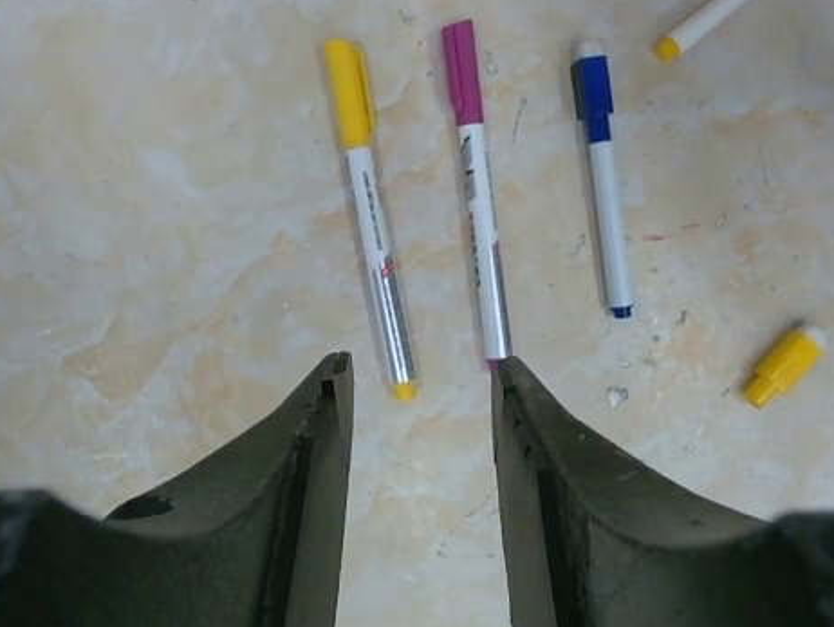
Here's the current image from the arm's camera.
How much distance separates the camera from the loose yellow cap at (786, 365)?

28.8 cm

How distant is the blue cap at (591, 91) from the loose yellow cap at (786, 365)?

13.8 cm

In this picture, how far from the camera is the magenta cap at (461, 71)?

27.2 cm

How long is the loose yellow cap at (786, 365), measured along its longest visible side?

4.2 cm

